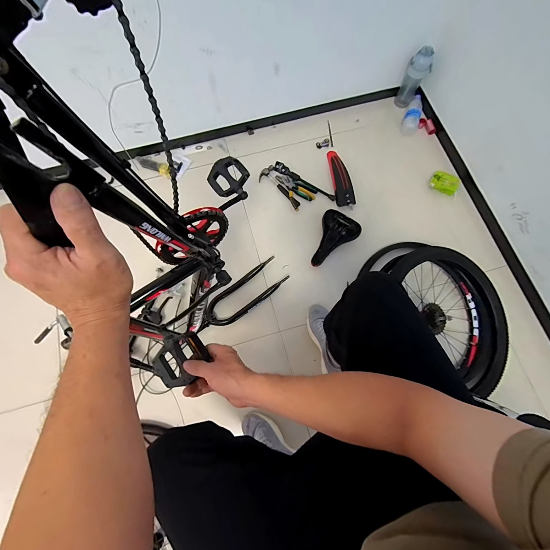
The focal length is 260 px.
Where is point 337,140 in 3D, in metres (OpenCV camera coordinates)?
(0.285, -0.619, 1.208)

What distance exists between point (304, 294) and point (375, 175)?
2.213 feet

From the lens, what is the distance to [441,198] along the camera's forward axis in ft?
3.66

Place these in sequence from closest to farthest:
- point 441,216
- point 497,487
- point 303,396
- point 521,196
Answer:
point 497,487 < point 303,396 < point 521,196 < point 441,216

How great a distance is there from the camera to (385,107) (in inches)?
45.77

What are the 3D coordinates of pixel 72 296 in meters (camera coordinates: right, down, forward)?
(-0.173, 0.018, 0.225)

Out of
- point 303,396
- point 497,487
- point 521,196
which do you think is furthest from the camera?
point 521,196

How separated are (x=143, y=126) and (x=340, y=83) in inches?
32.99

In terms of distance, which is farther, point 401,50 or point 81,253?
point 401,50

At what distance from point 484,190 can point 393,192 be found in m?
0.34

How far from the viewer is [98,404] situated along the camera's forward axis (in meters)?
0.20

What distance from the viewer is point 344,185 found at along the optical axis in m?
1.09

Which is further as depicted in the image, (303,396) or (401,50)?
(401,50)

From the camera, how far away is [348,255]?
1.03 metres

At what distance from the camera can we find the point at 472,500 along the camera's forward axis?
0.23 m

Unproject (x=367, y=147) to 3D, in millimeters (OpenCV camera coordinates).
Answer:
(429, -590, 1219)

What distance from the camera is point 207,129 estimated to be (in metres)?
1.08

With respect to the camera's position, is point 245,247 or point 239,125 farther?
point 239,125

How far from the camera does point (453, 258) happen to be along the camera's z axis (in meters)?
0.98

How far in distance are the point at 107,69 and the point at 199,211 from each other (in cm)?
75.1

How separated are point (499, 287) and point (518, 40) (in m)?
0.87

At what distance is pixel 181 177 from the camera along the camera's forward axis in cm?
114.7

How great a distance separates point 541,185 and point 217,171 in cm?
107.6
